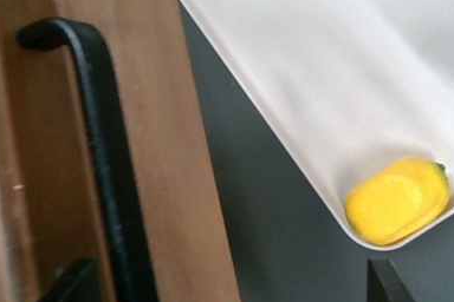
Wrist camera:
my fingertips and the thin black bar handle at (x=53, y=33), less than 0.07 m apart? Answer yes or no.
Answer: No.
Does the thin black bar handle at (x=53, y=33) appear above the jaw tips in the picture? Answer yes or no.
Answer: Yes.
